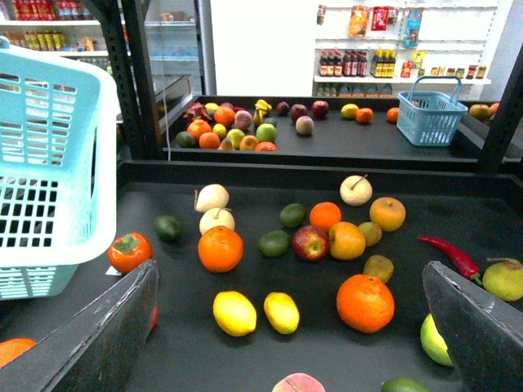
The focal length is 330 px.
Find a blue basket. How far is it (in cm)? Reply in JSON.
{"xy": [431, 117], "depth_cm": 142.1}
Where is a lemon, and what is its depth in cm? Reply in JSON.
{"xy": [282, 312], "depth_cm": 57.6}
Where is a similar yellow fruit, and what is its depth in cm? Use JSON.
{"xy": [234, 312], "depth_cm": 56.6}
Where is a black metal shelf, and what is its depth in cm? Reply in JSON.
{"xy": [181, 344], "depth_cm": 57.2}
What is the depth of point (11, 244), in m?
0.48
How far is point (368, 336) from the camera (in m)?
0.57
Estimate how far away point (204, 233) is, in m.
0.79
